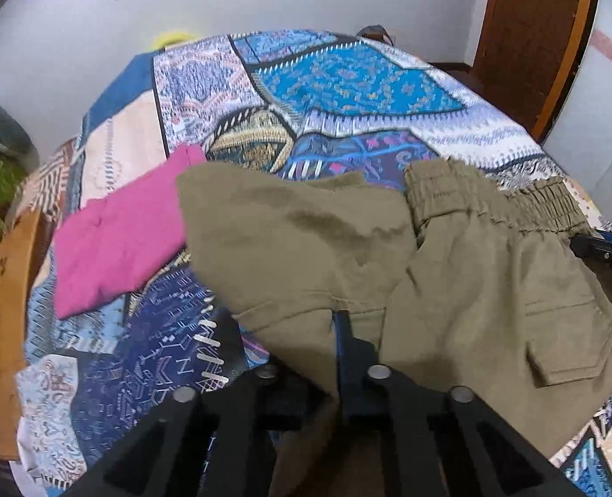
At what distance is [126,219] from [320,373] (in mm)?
303

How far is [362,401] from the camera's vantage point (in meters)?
0.07

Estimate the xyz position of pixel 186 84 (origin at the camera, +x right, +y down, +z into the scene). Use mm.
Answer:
(-211, -284, 372)

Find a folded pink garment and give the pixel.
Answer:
[118,241]

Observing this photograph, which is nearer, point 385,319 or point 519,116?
point 385,319

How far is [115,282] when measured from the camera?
0.23 m

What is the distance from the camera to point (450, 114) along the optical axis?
0.946 ft

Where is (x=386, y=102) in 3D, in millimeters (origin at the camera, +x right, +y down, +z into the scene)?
(100, -188, 299)

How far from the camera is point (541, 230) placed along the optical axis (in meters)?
0.15

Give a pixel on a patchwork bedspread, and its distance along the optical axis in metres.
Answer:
(356, 83), 0.325 metres

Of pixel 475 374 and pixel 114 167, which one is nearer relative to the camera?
pixel 475 374

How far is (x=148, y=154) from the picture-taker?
338mm

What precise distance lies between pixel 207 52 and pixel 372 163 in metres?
0.46

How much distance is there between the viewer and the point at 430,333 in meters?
0.11

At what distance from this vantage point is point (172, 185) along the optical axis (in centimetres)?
28.2

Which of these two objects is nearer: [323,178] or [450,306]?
[450,306]

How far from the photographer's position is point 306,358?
91 millimetres

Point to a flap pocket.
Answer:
[567, 336]

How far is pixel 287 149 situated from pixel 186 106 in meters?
0.25

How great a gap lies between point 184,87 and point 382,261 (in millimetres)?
446
